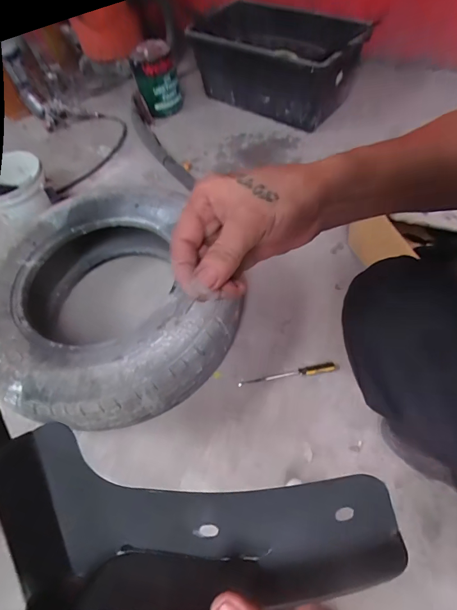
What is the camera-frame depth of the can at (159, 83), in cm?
124.5
